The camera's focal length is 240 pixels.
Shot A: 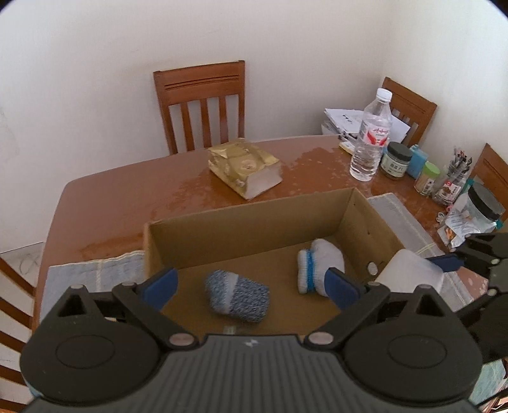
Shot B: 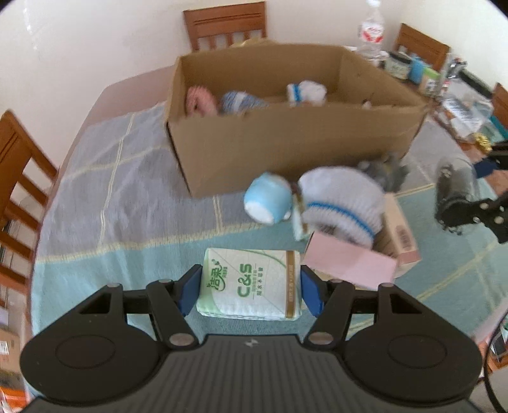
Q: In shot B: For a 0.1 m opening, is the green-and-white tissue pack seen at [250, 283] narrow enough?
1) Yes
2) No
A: 1
